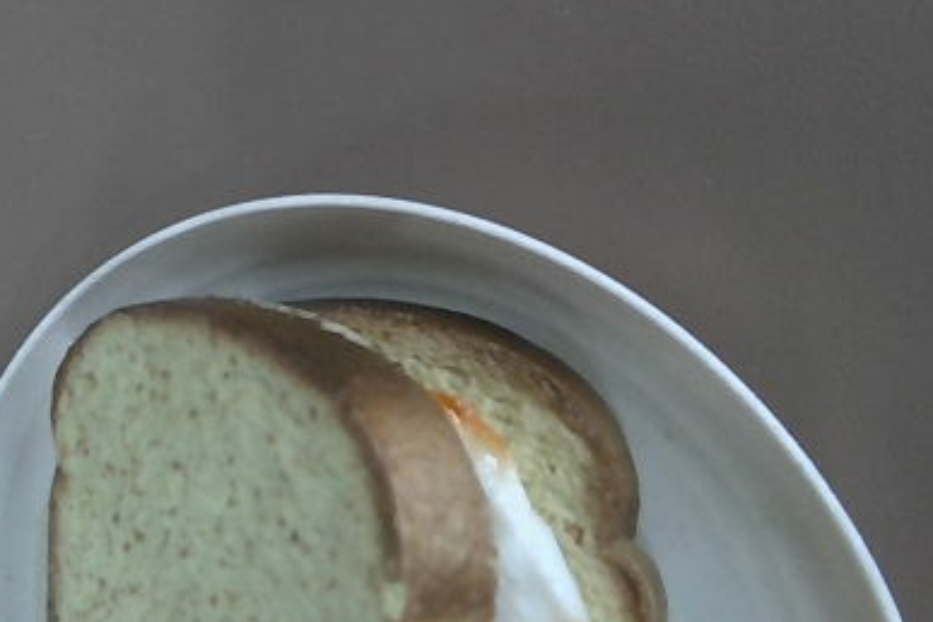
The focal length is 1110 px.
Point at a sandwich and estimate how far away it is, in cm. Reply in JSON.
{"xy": [345, 558], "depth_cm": 14.9}
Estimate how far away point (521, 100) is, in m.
0.215
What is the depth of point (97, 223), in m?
0.263
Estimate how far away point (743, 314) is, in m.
0.199
